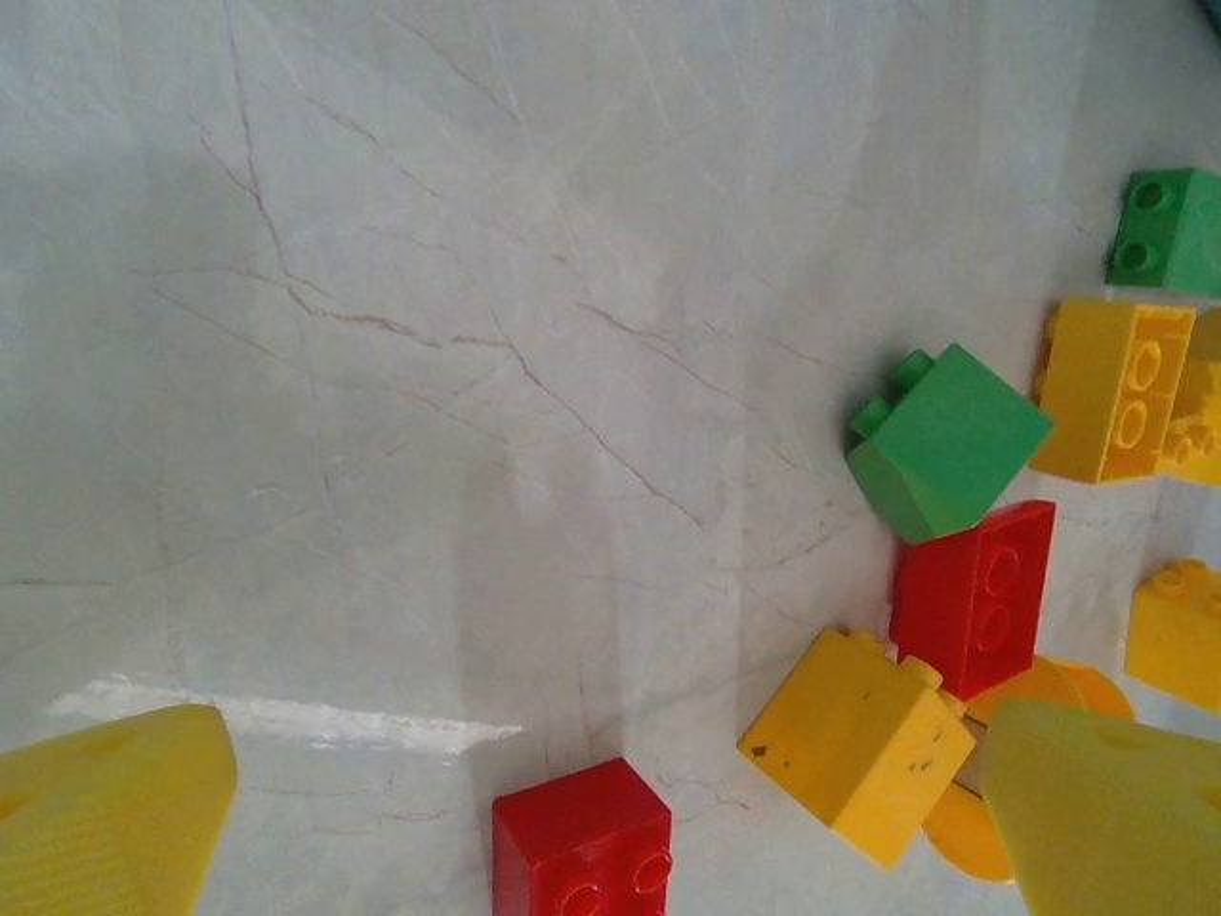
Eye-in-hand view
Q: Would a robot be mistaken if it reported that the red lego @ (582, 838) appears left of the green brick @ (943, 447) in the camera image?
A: no
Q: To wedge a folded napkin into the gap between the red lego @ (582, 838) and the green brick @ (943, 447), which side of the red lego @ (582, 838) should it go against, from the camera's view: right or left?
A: right
